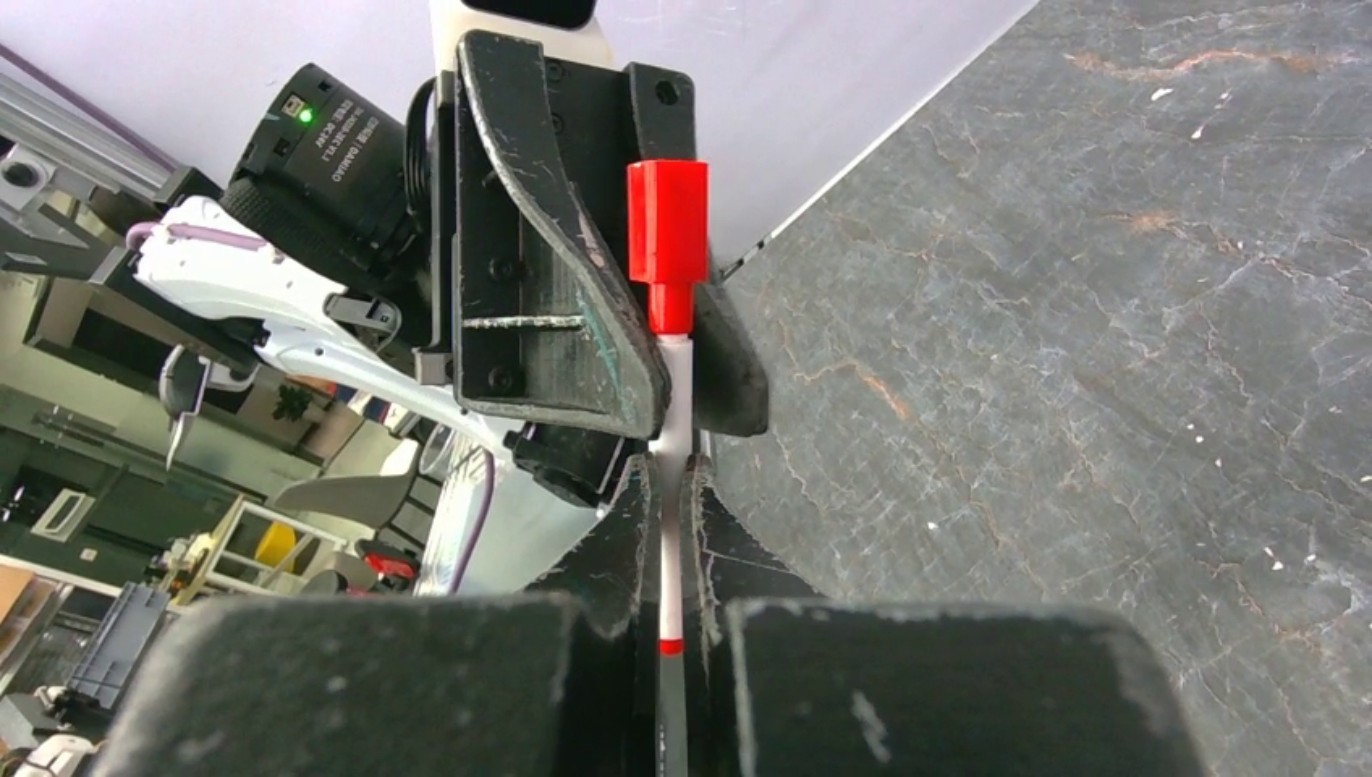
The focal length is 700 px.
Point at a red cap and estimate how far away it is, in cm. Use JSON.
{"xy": [669, 182], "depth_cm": 13.3}
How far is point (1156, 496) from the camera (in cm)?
30.5
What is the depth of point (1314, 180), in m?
0.318
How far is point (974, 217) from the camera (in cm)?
47.9
